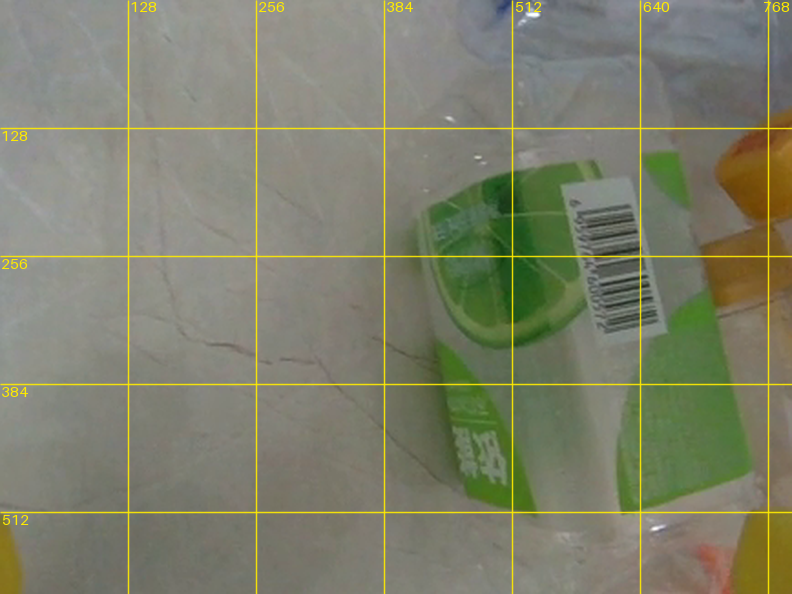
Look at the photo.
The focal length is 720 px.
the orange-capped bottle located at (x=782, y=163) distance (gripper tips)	16.0 cm
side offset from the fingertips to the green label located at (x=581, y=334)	Right 4.2 cm
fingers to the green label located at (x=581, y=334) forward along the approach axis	5.6 cm
